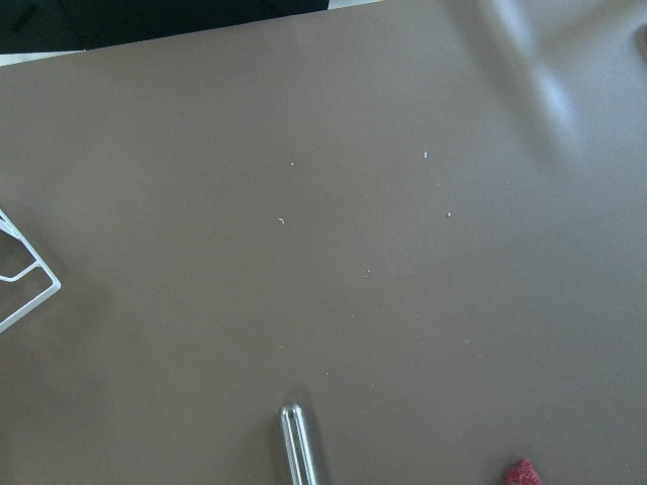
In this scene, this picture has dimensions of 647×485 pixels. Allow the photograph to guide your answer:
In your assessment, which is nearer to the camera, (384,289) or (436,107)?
(384,289)

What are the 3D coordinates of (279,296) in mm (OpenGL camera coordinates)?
(-43, -49, -452)

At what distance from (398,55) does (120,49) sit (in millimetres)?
308

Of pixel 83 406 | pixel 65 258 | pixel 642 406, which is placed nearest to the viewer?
pixel 83 406

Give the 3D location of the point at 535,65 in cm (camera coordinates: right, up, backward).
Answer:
(25.8, 22.0, -57.4)

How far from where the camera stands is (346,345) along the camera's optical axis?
449 mm

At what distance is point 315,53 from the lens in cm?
53.3

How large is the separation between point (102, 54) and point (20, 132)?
0.117 m

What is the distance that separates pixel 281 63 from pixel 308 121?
0.077 metres

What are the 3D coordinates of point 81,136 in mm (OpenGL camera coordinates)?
(-242, 108, -468)

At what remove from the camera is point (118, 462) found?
39.5 cm

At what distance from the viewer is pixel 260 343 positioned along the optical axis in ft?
1.438

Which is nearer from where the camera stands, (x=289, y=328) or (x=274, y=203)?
(x=289, y=328)

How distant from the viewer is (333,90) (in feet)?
1.717

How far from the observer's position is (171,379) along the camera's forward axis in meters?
0.419

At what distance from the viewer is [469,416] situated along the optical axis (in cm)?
44.7

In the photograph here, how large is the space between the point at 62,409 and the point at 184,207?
0.679ft

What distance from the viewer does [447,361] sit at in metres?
0.459

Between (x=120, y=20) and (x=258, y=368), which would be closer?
(x=258, y=368)

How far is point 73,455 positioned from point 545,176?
54.4 cm

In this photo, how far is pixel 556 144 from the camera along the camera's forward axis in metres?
0.546

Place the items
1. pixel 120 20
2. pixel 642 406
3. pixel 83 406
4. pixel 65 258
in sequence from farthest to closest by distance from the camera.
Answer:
pixel 120 20 > pixel 642 406 > pixel 65 258 > pixel 83 406

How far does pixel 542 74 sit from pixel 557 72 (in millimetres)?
22
